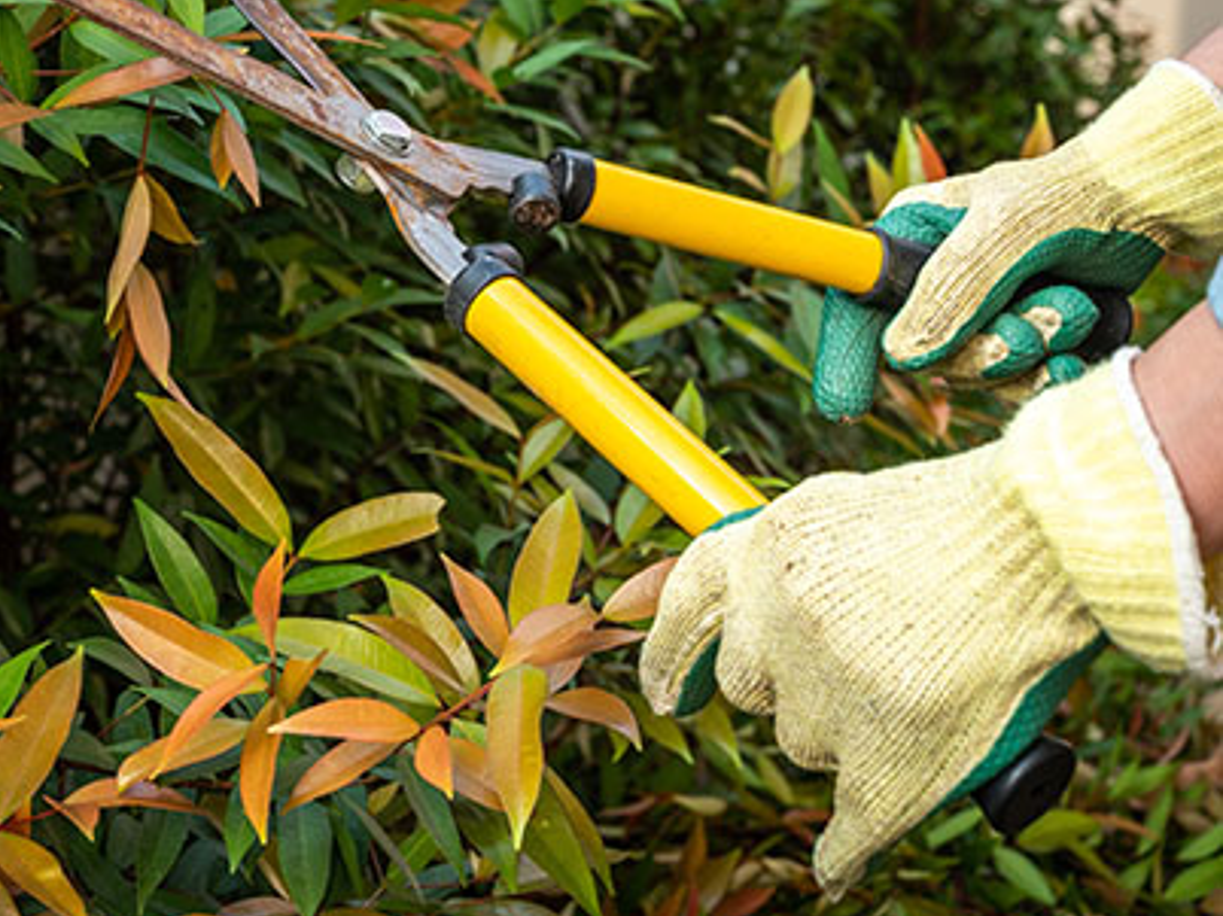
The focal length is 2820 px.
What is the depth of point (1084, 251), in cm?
116.6
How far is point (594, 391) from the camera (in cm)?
102.0
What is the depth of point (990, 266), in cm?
113.6
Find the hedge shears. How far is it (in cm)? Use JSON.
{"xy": [494, 266], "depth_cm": 107.0}
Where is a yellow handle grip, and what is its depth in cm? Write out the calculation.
Location: (606, 406)
Endpoints: (479, 293), (731, 512)
Apparent size = sqrt((731 - 479)**2 + (512 - 293)**2) = 334 px
True size ~ 12.1 cm
Depth = focal length * true size / apparent size = 2820 * 12.1 / 334 = 102.2 cm
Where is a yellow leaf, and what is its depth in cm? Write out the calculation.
Location: (518, 744)
Endpoints: (515, 844), (518, 671)
Apparent size = sqrt((518 - 515)**2 + (844 - 671)**2) = 173 px
True size ~ 5.8 cm
Depth = focal length * true size / apparent size = 2820 * 5.8 / 173 = 94.5 cm
